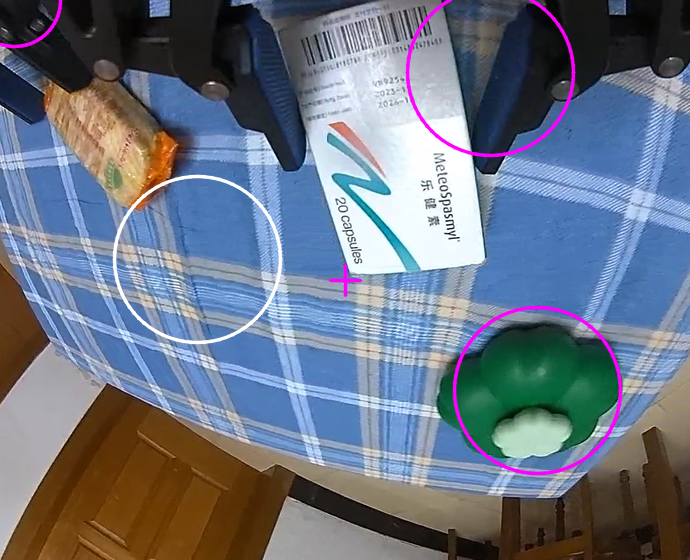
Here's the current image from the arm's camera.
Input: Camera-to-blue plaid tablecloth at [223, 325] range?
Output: 223 millimeters.
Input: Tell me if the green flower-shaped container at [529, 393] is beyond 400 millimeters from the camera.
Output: No.
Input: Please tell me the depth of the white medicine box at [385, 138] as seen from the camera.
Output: 107 millimeters.
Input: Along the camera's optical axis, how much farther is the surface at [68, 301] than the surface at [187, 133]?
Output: 127 millimeters.
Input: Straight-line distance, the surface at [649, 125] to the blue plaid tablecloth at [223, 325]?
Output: 236 millimeters.
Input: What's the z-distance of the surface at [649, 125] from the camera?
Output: 97 millimeters.
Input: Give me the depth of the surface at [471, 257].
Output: 121 millimeters.
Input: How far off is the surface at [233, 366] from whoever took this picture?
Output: 247 millimeters.
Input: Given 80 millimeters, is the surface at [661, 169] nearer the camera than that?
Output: No.
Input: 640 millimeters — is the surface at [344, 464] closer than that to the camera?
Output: Yes.
